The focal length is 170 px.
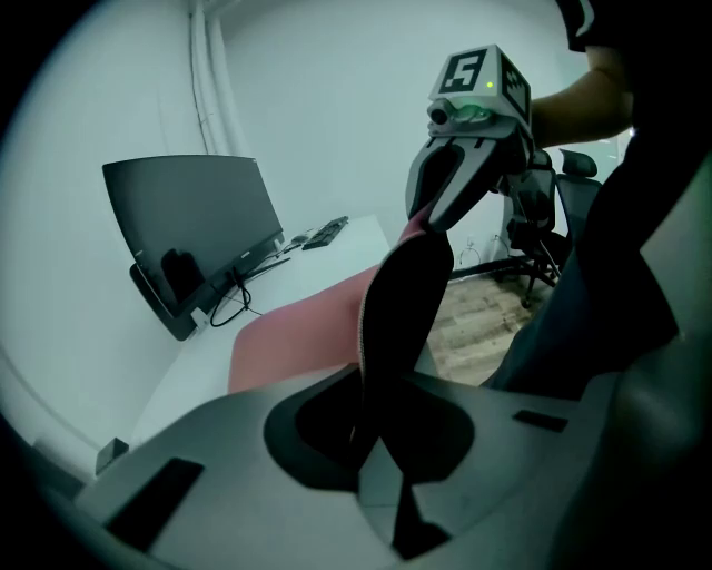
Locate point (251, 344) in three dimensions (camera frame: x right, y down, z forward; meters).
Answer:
(-0.210, 0.121, 0.288)

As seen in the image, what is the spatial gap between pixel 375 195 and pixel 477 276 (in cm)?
124.6

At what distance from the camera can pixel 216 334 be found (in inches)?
13.80

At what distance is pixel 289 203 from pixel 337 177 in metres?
0.364

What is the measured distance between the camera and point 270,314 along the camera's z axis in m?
0.359

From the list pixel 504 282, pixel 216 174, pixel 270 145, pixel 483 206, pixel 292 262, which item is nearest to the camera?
pixel 216 174

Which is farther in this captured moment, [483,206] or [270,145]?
[483,206]

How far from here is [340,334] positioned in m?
0.273

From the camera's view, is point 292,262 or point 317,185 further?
point 317,185

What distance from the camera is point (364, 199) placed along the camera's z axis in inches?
41.69

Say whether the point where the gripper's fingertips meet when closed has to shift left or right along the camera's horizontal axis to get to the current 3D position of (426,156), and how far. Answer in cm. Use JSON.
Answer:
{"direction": "right", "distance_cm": 6.7}

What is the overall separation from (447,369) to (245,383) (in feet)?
3.414

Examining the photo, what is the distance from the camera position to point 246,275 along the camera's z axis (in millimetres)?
593

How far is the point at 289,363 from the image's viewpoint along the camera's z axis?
241 millimetres

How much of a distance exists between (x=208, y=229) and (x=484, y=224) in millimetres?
1707

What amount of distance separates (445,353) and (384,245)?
0.843 meters

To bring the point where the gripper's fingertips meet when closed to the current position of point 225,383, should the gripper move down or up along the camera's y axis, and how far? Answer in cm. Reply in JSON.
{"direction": "down", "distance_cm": 12.3}

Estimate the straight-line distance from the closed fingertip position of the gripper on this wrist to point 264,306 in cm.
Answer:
39.3

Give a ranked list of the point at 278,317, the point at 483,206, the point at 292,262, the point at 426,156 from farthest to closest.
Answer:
the point at 483,206
the point at 292,262
the point at 278,317
the point at 426,156

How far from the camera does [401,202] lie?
1.073 meters

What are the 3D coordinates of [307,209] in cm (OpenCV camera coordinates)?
(-34.9, -50.0, 106.9)

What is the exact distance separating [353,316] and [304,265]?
1.173ft

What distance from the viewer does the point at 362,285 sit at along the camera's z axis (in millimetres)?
389

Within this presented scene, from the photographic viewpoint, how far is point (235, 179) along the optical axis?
47.5 centimetres

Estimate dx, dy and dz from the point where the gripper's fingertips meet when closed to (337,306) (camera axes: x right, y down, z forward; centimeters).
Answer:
(-5.1, -0.5, 22.8)

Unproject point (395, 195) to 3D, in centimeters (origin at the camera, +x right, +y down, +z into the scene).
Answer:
(24.8, -59.4, 105.0)

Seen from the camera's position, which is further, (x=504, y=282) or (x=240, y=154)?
(x=504, y=282)
